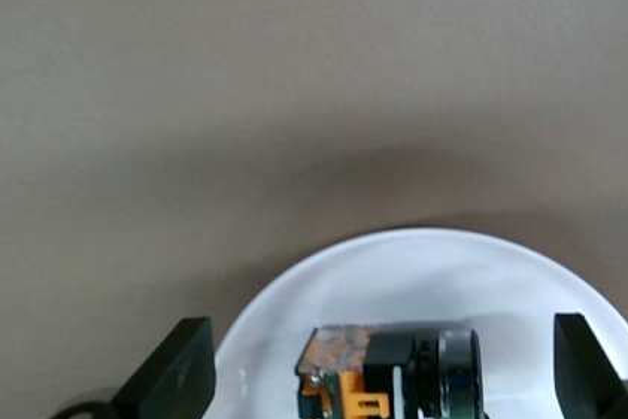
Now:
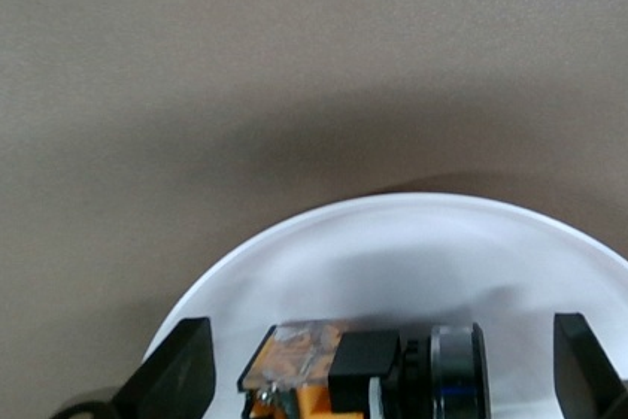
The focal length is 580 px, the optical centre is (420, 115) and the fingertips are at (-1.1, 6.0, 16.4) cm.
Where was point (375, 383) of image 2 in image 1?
[397, 371]
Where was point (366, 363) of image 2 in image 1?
[391, 356]
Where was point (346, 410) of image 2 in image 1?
[375, 391]
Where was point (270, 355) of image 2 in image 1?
[316, 349]
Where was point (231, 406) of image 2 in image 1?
[286, 387]
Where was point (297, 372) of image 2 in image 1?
[337, 361]
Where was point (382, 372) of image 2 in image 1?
[403, 362]
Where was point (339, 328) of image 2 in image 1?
[367, 331]
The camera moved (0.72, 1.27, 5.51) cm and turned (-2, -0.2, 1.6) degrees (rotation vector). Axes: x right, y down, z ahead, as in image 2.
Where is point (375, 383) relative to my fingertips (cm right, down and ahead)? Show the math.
Match in image 1: (397, 371)
Lens distortion: small
Without the rotation = (397, 371) rotated by (2, 0.2, -1.6) degrees = (406, 348)
Shift in y = 348 − 383 = -35 px
Pixels from centre = 348 − 115 = 233 px
Depth = (focal length × move down − pixels from centre × move ahead) ÷ shift = (580 × 1.27 − 233 × 5.51) ÷ (-35) = (736.6 − 1283.83) ÷ (-35) = -547.23 ÷ (-35) = 15.6 cm
Right of the camera = (x − centre x) × depth ÷ focal length = (375 − 420) × 15.6 ÷ 580 = -1.2 cm
Down from the camera = (y − centre y) × depth ÷ focal length = (383 − 115) × 15.6 ÷ 580 = 7.2 cm
Offset = (right, down, depth) − fingertips = (-1.2, 7.2, 15.6) − (-1.1, 6.0, 16.4) = (-0.1, 1.2, -0.8) cm
Would closing now pinch that exact spot? maybe
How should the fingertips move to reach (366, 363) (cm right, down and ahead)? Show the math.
Match in image 1: (391, 356)
Lens distortion: small
Without the rotation = (391, 356) rotated by (2, 0.2, -1.6) degrees = (400, 333)
Shift in x = 400 − 366 = 34 px
Pixels from centre = 400 − 420 = -20 px
Depth = (focal length × move right − pixels from centre × move ahead) ÷ shift = (580 × 0.72 − (-20) × 5.51) ÷ 34 = (417.6 − (-110.2)) ÷ 34 = 527.8 ÷ 34 = 15.5 cm
Right of the camera = (x − centre x) × depth ÷ focal length = (366 − 420) × 15.5 ÷ 580 = -1.4 cm
Down from the camera = (y − centre y) × depth ÷ focal length = (363 − 115) × 15.5 ÷ 580 = 6.6 cm
Offset = (right, down, depth) − fingertips = (-1.4, 6.6, 15.5) − (-1.1, 6.0, 16.4) = (-0.3, 0.6, -0.9) cm
Would closing now pinch that exact spot? yes
